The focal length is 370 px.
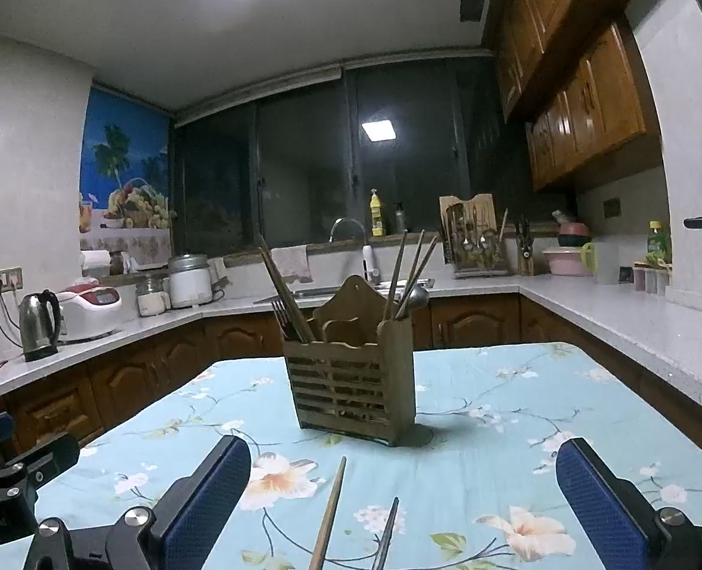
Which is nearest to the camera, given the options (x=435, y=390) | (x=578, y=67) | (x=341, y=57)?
(x=435, y=390)

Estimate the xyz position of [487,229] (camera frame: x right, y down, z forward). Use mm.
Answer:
(647, -279, 1669)

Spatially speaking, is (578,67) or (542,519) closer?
(542,519)

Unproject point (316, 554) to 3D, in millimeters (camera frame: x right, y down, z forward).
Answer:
(-33, 195, 217)

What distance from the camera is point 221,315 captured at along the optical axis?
1.646m

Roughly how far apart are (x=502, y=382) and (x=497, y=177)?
174.6 centimetres

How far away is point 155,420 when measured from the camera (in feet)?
1.649

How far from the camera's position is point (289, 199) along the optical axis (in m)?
2.300

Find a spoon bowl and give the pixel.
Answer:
(416, 296)

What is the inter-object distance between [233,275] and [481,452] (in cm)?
212.0

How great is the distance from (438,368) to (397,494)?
0.358 metres

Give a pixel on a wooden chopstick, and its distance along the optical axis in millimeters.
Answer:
[316, 561], 209 millimeters

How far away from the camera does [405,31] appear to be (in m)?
1.781

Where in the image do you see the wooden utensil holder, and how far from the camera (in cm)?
(355, 383), 39.4 cm

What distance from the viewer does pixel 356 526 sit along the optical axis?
246mm

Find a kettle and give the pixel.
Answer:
[39,317]

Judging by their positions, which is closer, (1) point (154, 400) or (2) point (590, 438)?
(2) point (590, 438)

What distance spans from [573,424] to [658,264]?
798mm

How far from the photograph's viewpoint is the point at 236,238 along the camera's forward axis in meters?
2.389

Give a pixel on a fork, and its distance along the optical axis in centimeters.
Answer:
[280, 308], 44.3 centimeters

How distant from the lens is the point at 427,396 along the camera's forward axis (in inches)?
19.62

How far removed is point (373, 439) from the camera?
1.293ft
